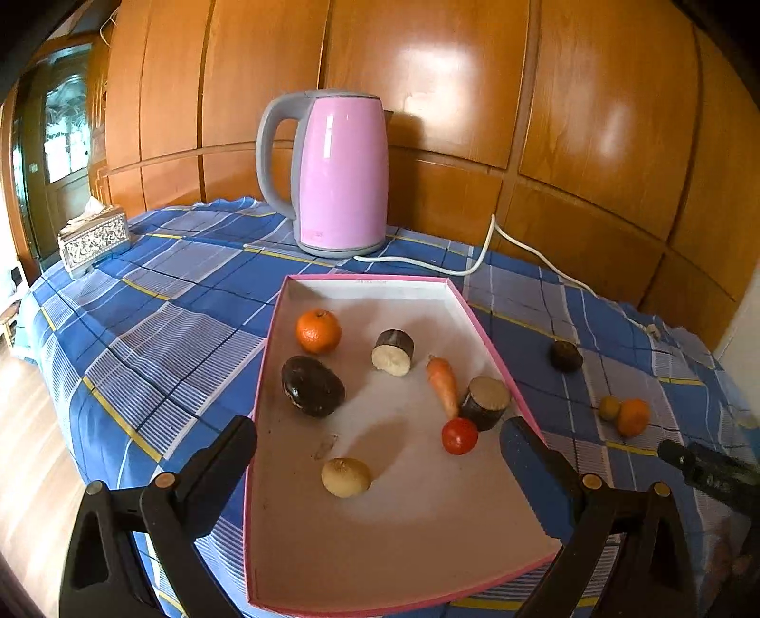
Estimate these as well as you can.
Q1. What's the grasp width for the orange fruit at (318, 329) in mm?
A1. 38 mm

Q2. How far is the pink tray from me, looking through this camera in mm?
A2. 147 mm

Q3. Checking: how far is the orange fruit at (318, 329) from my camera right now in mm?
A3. 238 mm

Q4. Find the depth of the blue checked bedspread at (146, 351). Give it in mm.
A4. 233 mm

